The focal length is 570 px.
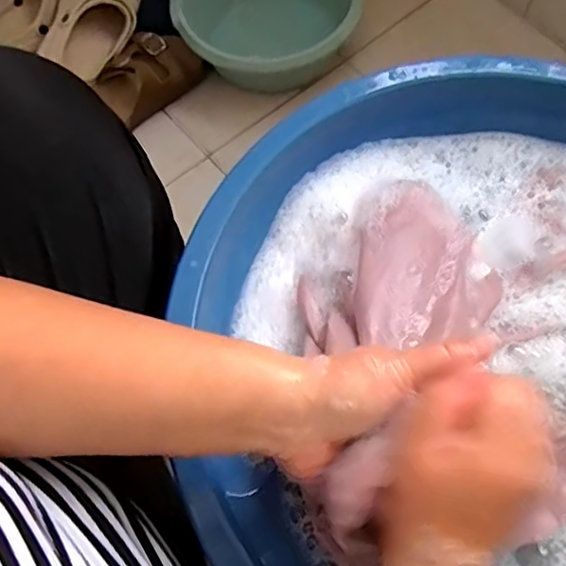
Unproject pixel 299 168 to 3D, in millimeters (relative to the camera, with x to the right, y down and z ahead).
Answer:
(15, -96, 484)

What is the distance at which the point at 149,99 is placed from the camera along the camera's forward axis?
3.153 ft

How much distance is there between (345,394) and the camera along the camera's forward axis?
0.287m

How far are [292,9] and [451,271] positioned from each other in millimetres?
789

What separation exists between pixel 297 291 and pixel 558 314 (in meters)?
0.210

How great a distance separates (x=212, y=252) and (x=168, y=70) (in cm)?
62.4

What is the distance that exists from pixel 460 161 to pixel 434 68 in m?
0.083

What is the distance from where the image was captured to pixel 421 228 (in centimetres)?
45.4

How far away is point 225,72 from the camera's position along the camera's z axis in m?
0.929

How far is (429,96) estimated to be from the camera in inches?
19.21

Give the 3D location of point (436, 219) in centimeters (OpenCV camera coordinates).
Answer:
(12.7, -5.2, 46.4)

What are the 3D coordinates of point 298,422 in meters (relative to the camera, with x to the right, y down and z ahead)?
(0.008, 0.071, 0.292)

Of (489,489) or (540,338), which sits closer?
(489,489)

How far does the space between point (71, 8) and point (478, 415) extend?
36.68 inches

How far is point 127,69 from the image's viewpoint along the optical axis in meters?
0.904

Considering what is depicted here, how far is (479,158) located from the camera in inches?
20.01

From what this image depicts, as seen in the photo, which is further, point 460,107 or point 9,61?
point 460,107

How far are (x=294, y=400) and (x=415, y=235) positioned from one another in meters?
0.213

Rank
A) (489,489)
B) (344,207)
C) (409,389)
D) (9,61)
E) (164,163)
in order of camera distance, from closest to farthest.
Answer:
1. (489,489)
2. (409,389)
3. (9,61)
4. (344,207)
5. (164,163)

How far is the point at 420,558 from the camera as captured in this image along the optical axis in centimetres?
25.8

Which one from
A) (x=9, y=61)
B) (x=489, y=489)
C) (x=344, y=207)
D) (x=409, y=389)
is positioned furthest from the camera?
(x=344, y=207)

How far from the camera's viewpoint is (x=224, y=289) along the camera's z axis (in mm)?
450

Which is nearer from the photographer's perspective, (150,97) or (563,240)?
(563,240)
